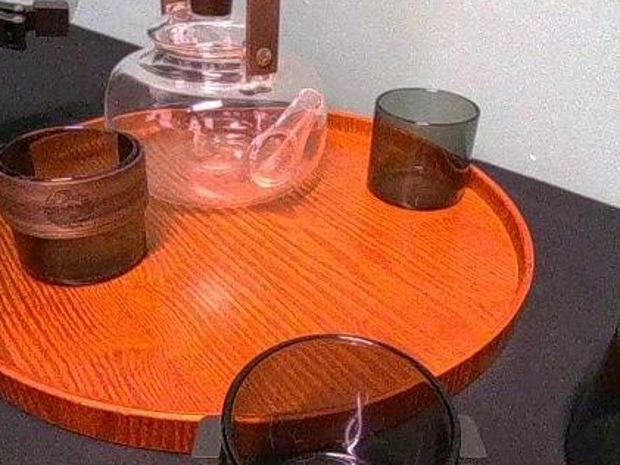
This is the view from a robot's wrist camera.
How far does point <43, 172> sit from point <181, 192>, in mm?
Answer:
Around 74 millimeters, point to point.
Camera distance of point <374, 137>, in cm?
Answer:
About 37.6 centimeters.
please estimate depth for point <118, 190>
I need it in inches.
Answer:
Maybe 10.8 inches.
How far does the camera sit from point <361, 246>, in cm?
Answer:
About 33.4 centimeters.
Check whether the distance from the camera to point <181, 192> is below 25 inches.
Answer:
yes
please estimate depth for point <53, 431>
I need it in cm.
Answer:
It's 21.7 centimeters away.
